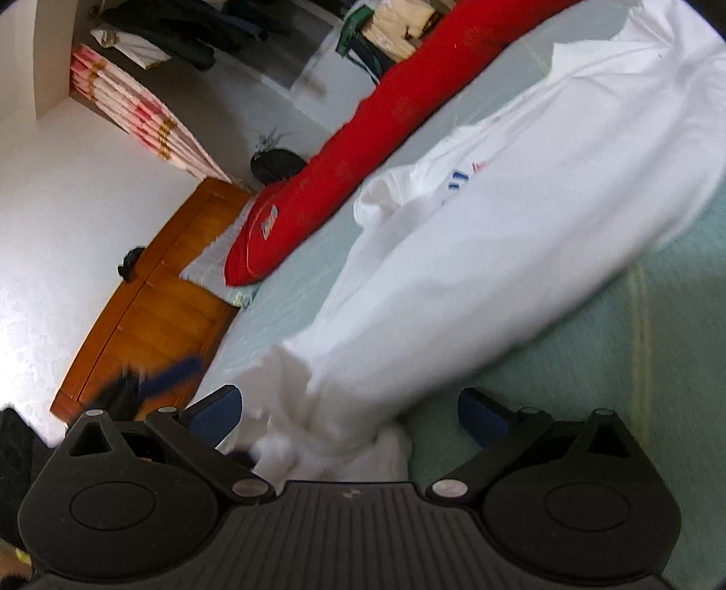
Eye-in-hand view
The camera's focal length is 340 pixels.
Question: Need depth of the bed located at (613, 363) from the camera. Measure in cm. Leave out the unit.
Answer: 9

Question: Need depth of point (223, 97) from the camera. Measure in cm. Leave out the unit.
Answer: 197

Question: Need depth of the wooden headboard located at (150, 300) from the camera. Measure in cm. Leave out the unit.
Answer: 130

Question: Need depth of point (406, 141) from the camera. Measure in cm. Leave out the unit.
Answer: 57

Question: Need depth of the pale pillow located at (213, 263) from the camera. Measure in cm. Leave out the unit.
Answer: 137

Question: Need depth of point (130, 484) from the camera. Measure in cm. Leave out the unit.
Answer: 5

